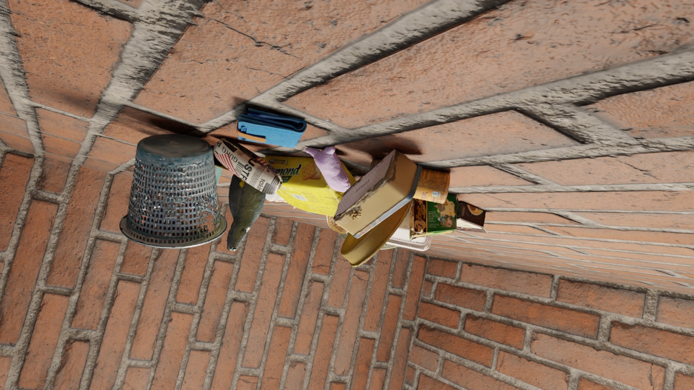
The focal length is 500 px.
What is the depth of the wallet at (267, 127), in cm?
81.2
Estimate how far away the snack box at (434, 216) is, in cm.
114.6
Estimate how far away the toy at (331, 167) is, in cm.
95.1
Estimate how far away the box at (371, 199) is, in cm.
85.1
